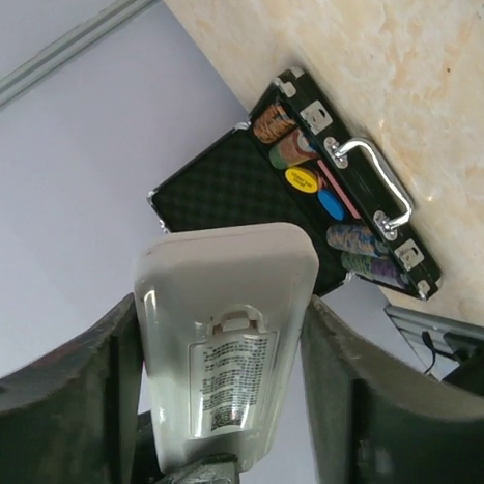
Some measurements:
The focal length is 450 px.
Prompt: State the distance between the gripper fingertips and the labelled back cover near (233, 386). In mm, please.
Response: 28 mm

